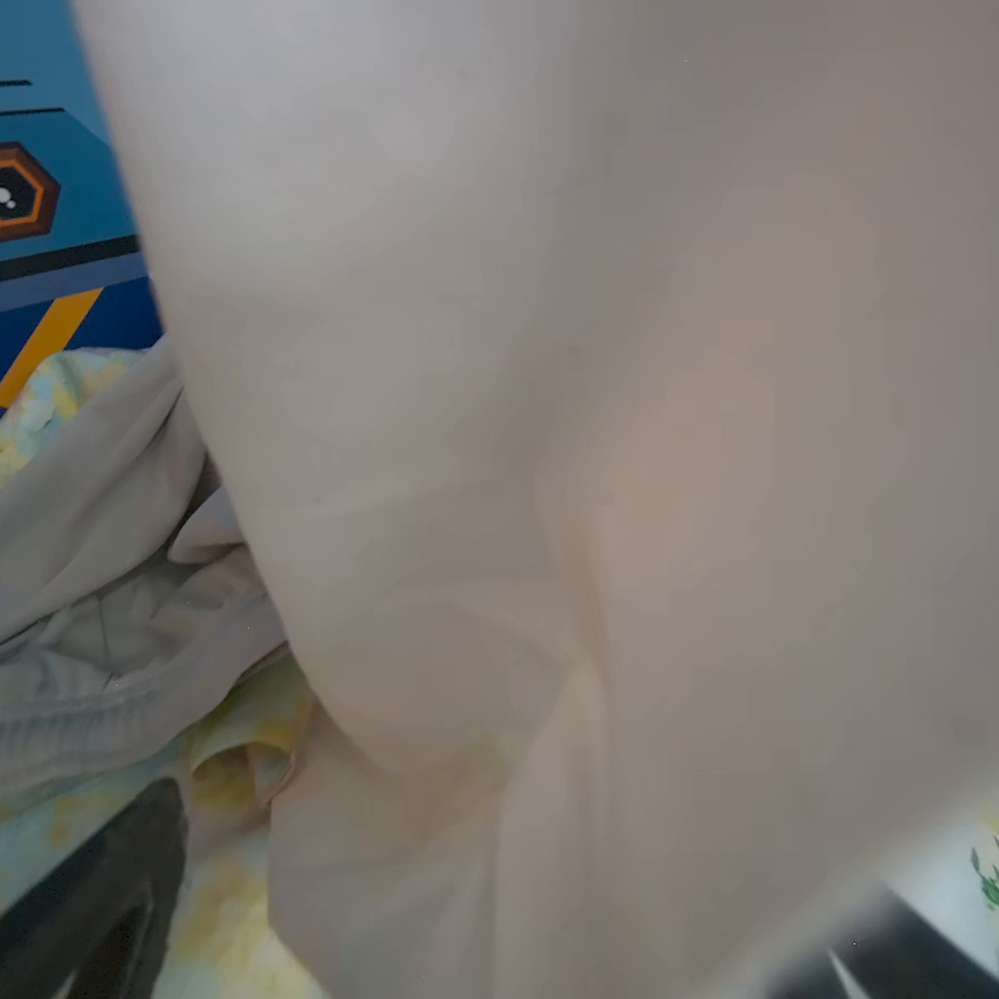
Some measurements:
With the gripper as reference, the grey garment at (56, 647) sits to the left.
Ignoring sideways offset, the grey garment at (56, 647) is ahead of the fingertips along the tool axis by 0.108m.
